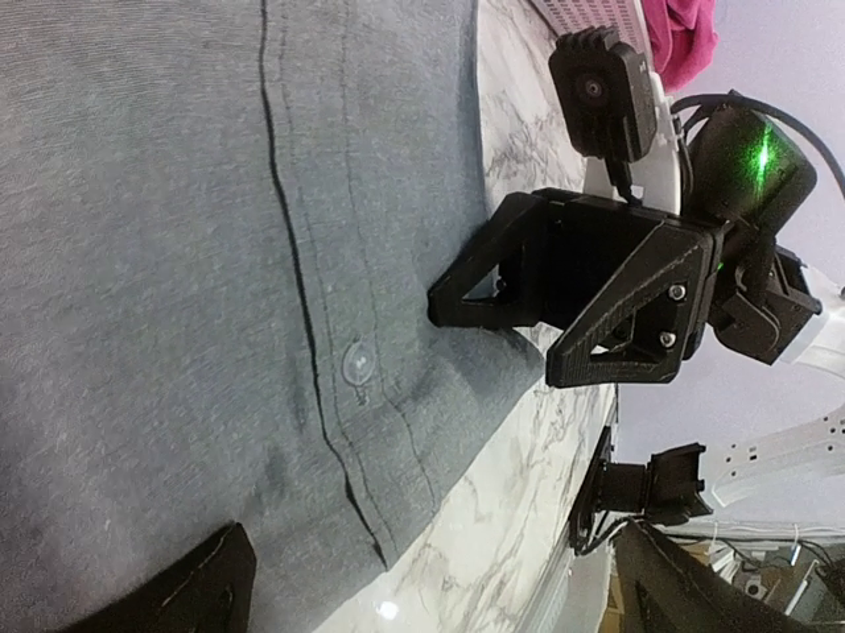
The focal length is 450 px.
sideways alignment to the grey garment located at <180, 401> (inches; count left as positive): +2.1
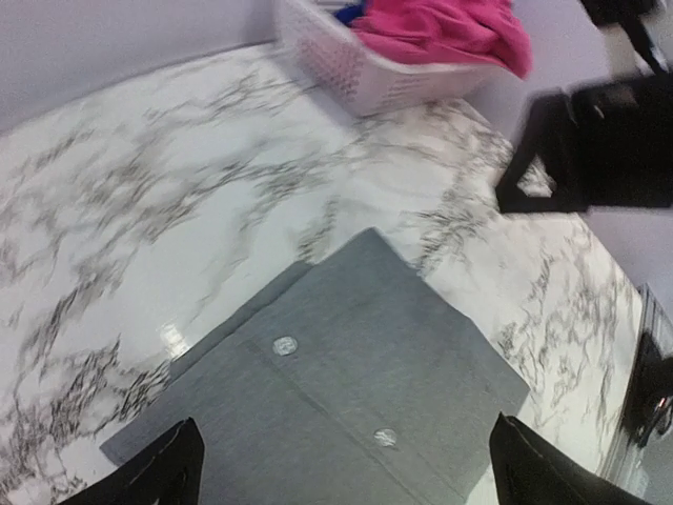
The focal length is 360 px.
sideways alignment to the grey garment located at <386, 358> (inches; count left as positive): -1.2
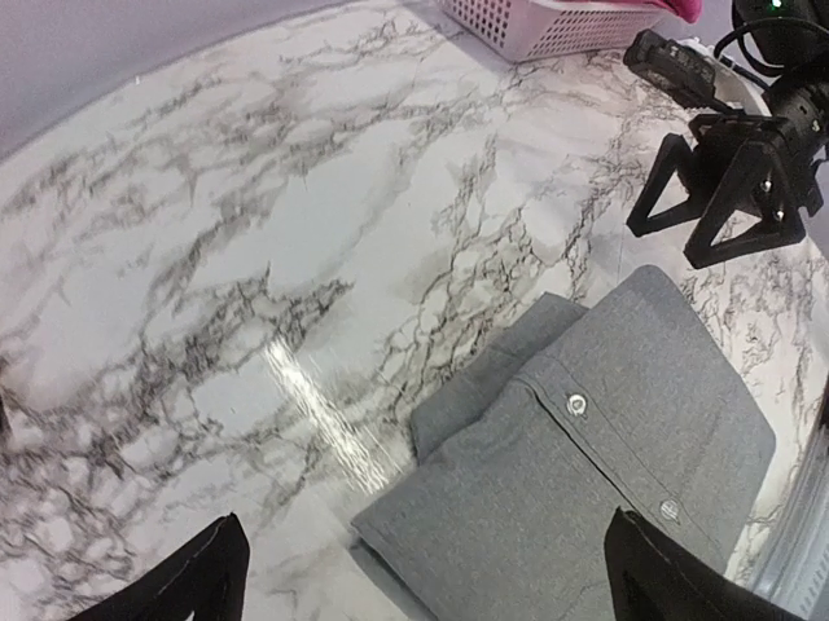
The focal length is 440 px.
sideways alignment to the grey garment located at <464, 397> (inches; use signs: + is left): -0.9
